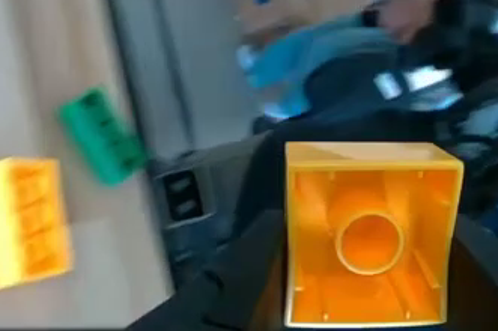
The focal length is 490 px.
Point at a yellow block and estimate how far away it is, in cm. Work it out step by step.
Pixel: (17, 190)
Opposite edges: (12, 159), (31, 281)
Apparent size = √((31 - 12)² + (281 - 159)²) = 123 px
Real size ≈ 6.5 cm
Depth = focal length · real size / apparent size = 490 · 6.5 / 123 = 25.9 cm
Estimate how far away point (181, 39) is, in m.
2.17
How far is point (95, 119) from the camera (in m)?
0.33
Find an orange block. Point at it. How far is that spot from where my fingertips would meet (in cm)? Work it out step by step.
Where the fingertips would meet: pixel (361, 237), depth ≈ 11.0 cm
Orange block: pixel (370, 191), depth ≈ 9.0 cm
Forward = object depth - fingertip depth = 9.0 - 11.0 = -2.0 cm
Right of the fingertips ≈ 0.0 cm
Down from the fingertips ≈ -1.2 cm
Total distance = √(forward² + right² + down²) = √((-2.0)² + 0.0² + (-1.2)²) = 2.3 cm
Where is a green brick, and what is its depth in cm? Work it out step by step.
Pixel: (110, 146)
Opposite edges: (77, 99), (129, 175)
Apparent size = √((129 - 77)² + (175 - 99)²) = 92 px
Real size ≈ 6.2 cm
Depth = focal length · real size / apparent size = 490 · 6.2 / 92 = 33.0 cm
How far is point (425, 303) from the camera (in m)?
0.09
